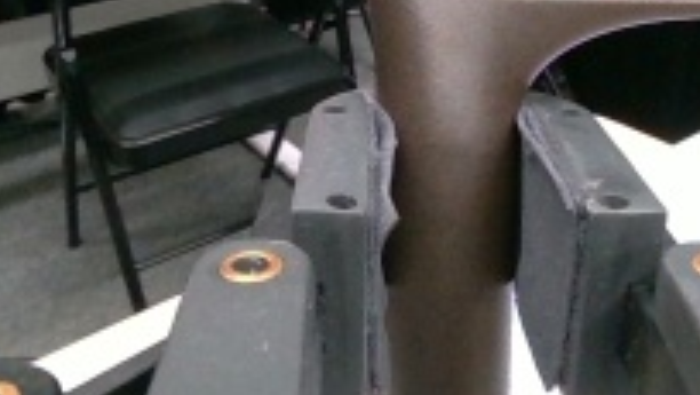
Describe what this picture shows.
A grey gripper's two jaws are on either side of a smooth brown object, with a black folding chair on a grey floor in the background.
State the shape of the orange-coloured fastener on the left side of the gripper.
Round, like a ring
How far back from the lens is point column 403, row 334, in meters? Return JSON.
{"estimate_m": 0.103}
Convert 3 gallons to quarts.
12 quarts
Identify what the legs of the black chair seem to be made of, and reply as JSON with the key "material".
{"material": "metal"}
